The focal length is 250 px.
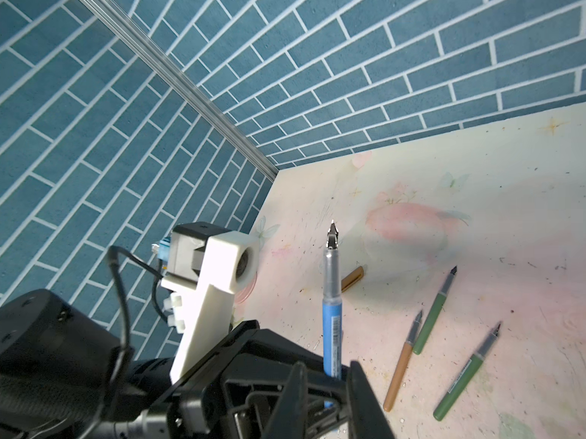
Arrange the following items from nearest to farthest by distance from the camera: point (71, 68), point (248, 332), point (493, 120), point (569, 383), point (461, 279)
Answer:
point (248, 332), point (569, 383), point (461, 279), point (493, 120), point (71, 68)

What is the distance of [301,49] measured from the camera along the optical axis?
474 millimetres

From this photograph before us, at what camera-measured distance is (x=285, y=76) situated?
540mm

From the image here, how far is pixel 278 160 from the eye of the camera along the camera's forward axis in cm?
80.3

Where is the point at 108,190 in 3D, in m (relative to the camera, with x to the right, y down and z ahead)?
(-0.381, -0.055, 0.579)

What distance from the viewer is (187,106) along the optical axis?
0.693 m

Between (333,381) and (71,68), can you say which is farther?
(71,68)

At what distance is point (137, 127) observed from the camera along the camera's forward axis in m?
0.619

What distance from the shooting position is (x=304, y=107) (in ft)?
1.922

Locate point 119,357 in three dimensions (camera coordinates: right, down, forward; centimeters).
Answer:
(-10.1, 7.6, 16.1)

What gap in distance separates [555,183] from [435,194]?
0.151m

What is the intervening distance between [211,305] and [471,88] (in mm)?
486

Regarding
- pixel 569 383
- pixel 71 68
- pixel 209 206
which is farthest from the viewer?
pixel 209 206

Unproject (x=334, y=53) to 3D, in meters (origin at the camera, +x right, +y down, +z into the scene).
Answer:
(0.076, -0.273, 0.451)

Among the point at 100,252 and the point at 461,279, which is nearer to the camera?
the point at 461,279

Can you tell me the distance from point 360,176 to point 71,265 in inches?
23.61

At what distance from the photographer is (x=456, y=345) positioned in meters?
0.288

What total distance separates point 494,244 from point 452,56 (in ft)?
0.890

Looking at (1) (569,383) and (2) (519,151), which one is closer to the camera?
(1) (569,383)

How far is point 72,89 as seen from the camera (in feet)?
1.801

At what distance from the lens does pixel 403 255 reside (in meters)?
0.394

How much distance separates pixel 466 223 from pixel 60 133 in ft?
2.402

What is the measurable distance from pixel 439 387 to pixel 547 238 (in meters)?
0.215
